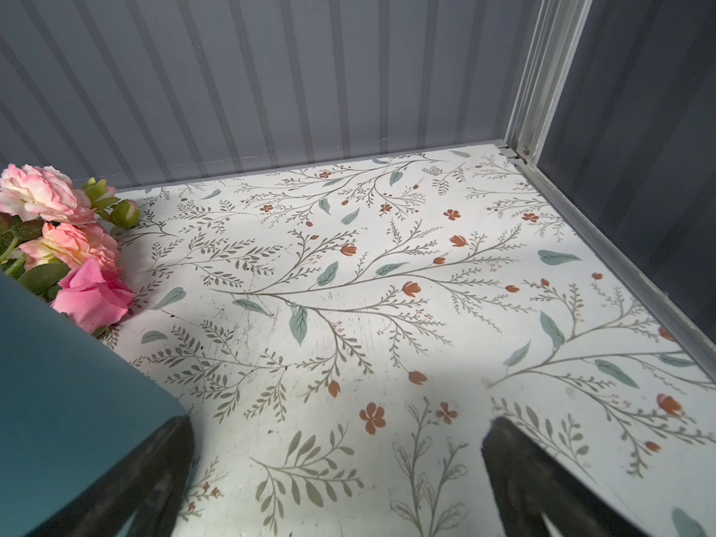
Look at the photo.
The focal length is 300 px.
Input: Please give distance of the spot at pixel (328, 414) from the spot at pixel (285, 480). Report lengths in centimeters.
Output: Just about 4.1 cm.
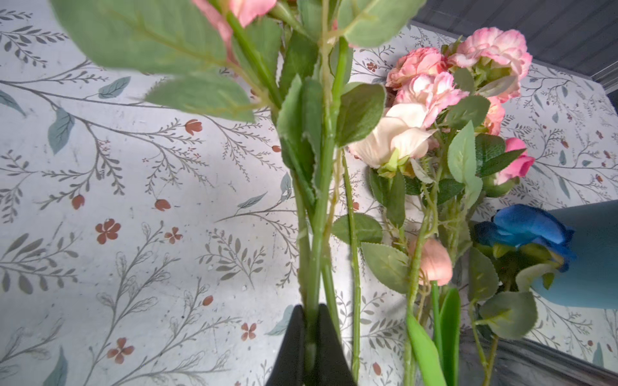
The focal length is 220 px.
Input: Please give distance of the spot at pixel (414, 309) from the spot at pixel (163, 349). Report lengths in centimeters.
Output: Just about 20.8 cm.
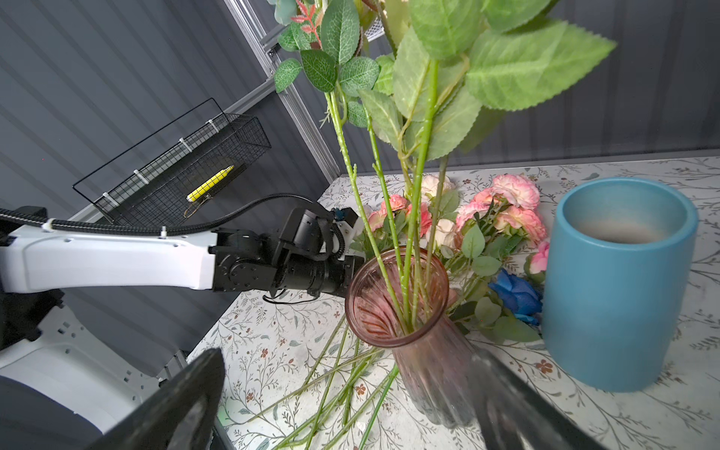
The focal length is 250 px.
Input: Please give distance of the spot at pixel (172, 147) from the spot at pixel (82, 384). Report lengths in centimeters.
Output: Just about 51.8 cm.
